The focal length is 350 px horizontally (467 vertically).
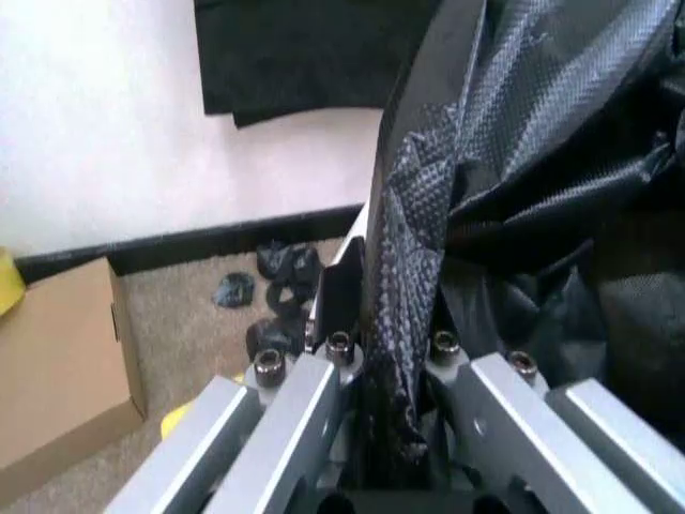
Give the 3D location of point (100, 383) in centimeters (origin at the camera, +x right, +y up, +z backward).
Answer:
(-28.8, -11.2, -40.9)

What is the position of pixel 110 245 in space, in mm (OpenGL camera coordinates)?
(-352, 15, -524)

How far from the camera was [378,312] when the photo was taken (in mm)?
89

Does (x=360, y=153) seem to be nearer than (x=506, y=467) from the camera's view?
No

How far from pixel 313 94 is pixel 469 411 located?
38.6 centimetres

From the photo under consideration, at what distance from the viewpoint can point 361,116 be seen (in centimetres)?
52.1

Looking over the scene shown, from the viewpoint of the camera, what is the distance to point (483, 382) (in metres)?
0.07

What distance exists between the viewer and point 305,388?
3.04 inches

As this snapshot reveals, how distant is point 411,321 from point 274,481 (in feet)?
0.14

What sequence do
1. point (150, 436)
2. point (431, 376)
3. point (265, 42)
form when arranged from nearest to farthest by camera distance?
point (431, 376) → point (265, 42) → point (150, 436)

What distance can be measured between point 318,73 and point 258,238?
0.26 m

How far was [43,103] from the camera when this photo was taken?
1.280 ft

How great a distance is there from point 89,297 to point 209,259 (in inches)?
6.82

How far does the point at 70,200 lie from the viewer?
465mm

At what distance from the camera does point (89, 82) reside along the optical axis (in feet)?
1.29

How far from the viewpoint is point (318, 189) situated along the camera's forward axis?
574mm

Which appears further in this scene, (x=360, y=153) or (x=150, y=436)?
(x=360, y=153)

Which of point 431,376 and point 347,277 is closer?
point 431,376

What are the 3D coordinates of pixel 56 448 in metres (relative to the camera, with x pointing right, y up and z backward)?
(-0.318, -0.158, -0.382)

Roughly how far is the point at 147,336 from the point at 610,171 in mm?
557

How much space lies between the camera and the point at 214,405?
0.248 ft

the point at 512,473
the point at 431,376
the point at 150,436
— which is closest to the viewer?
the point at 512,473

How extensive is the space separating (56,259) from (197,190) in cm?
22.1
